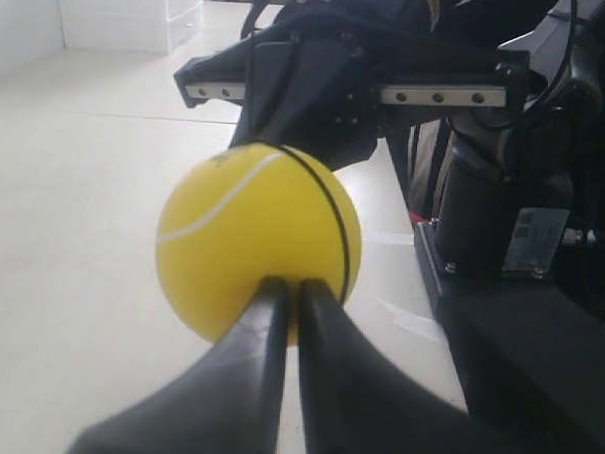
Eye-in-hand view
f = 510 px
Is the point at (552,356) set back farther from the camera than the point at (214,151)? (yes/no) no
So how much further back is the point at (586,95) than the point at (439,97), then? 109 millimeters
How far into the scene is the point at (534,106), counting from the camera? 334 millimeters
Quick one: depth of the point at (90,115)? 766 millimeters
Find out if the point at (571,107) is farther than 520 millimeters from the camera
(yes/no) no
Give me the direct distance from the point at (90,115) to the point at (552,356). 689 millimeters
